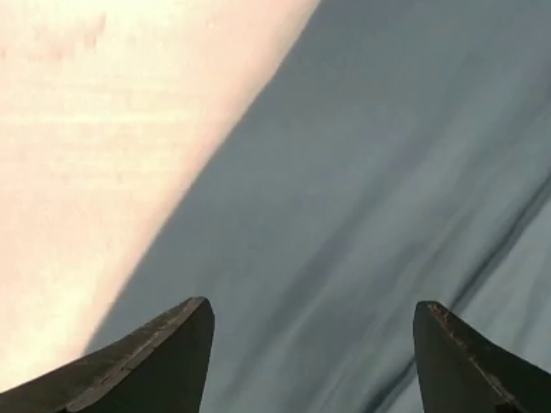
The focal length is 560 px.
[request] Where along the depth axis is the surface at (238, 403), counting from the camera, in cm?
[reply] 30.1 cm
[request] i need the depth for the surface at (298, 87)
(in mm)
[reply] 268 mm
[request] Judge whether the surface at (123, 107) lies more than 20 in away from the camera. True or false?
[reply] False
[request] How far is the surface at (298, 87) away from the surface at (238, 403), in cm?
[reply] 17.0 cm
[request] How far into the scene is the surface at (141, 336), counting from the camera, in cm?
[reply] 11.3 cm
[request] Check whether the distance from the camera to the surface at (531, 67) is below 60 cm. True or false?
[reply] True
